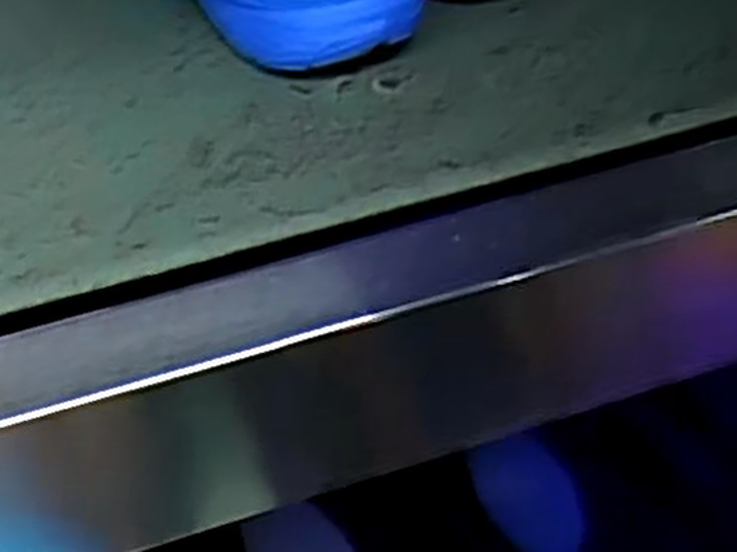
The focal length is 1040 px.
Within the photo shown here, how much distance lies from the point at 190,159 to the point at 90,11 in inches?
5.85

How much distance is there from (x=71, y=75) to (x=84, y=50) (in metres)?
0.026

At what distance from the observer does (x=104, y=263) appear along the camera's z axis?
389mm

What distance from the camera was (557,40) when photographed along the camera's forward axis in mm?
537

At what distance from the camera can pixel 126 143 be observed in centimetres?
45.1

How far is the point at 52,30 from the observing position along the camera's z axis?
52.6cm

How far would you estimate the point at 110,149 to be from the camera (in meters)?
0.447

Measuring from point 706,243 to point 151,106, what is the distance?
45.2 cm

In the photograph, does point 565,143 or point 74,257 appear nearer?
point 74,257

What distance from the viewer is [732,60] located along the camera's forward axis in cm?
53.0

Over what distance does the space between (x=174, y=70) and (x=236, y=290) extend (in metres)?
0.168

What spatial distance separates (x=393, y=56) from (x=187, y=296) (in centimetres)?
19.3

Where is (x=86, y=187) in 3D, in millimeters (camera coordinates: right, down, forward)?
(-116, -38, 423)

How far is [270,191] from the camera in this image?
432 millimetres

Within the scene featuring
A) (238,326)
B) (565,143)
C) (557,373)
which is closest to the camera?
(238,326)

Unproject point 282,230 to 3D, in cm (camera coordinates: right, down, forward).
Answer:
(-3.5, -1.8, 41.7)

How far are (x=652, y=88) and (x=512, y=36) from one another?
0.221ft

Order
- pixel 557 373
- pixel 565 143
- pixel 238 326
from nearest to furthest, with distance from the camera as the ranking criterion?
pixel 238 326 → pixel 565 143 → pixel 557 373

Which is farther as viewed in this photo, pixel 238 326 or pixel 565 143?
pixel 565 143

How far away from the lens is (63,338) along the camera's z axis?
352mm

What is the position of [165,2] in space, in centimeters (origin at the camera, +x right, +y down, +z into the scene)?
(-10.7, -14.3, 55.1)

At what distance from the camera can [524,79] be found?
51.0cm
